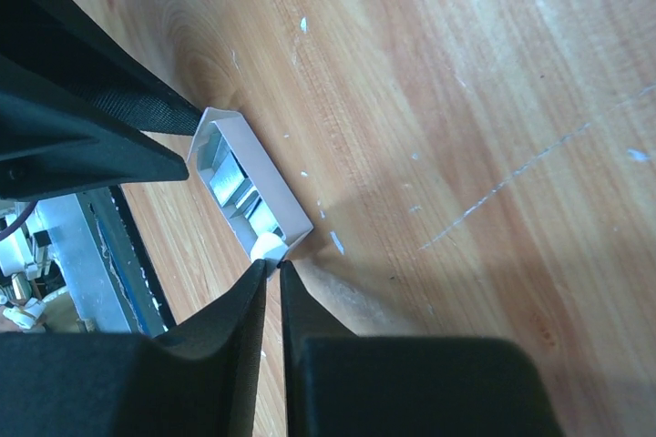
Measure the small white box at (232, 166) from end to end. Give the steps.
Actual span ≈ 6.1 cm
Edges: (201, 118), (287, 251)
Apparent span = sqrt((287 - 201)^2 + (251 - 118)^2) = 158 px
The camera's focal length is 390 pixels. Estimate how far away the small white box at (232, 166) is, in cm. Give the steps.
Depth = focal length * actual span / apparent span = 390 * 6.1 / 158 = 15.1 cm
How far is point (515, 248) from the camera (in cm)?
9.0
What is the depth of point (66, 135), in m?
0.146
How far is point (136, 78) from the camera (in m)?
0.158
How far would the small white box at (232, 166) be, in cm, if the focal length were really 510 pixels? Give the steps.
Depth = focal length * actual span / apparent span = 510 * 6.1 / 158 = 19.7 cm
